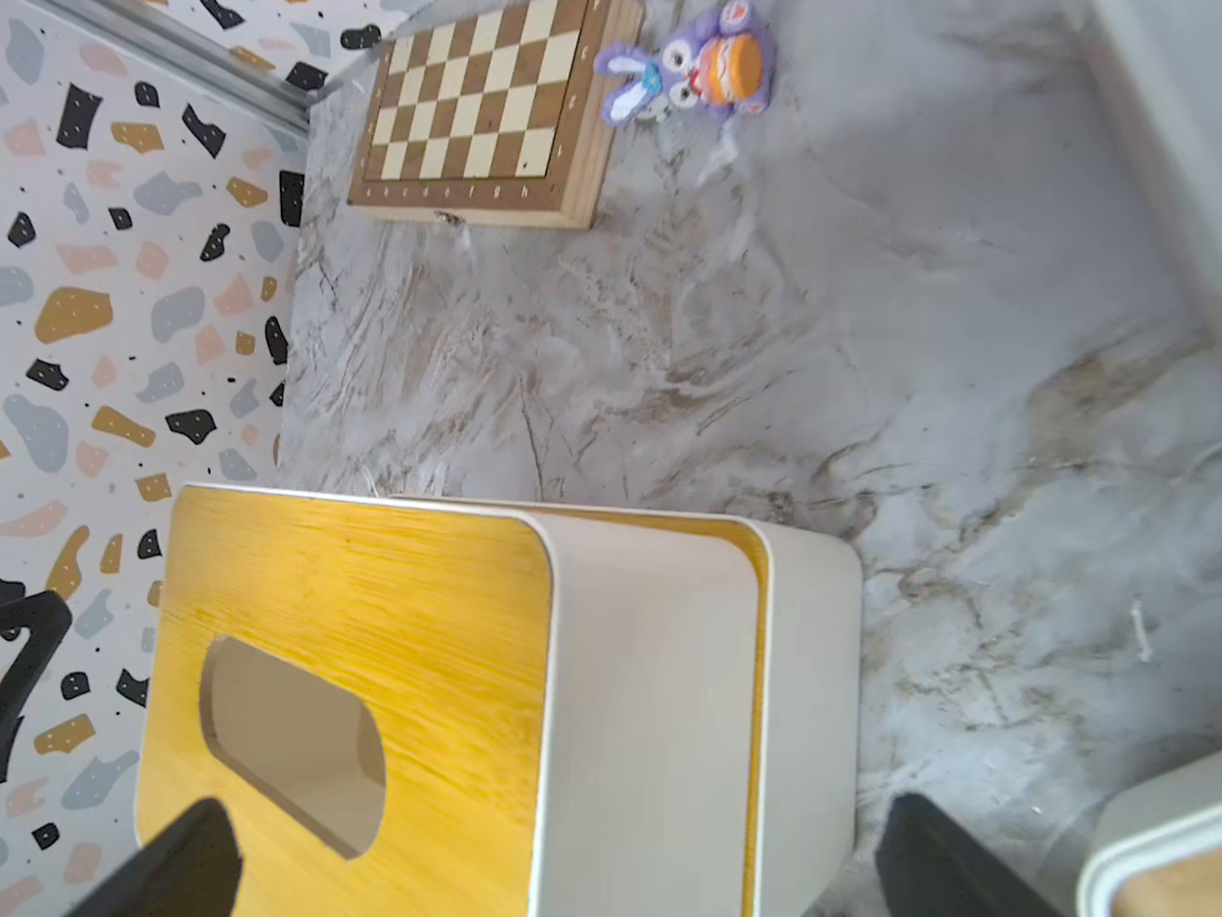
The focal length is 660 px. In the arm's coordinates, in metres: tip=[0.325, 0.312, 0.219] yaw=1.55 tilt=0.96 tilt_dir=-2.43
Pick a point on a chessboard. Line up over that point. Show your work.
Chessboard: at (486, 144)
Spot straight below the gripper: (952, 693)
Error right in the image ≈ -0.221 m
Error up in the image ≈ 0.287 m
Image right, in the arm's axes = (cos(yaw), sin(yaw)) = (cos(1.55), sin(1.55)) = (0.021, 1.000)
Image up, in the arm's axes = (-sin(yaw), cos(yaw)) = (-1.000, 0.021)
Move = error right * image right + error up * image up = -0.221 * (0.021, 1.000) + 0.287 * (-1.000, 0.021) = (-0.292, -0.215) m
New position = tip + move = (0.325, 0.312) + (-0.292, -0.215) = (0.033, 0.097) m
Distance to move = sqrt((-0.292)^2 + (-0.215)^2) = 0.363 m
Lined up before the move (within 0.02 m)? 0.363 >= 0.02, so no
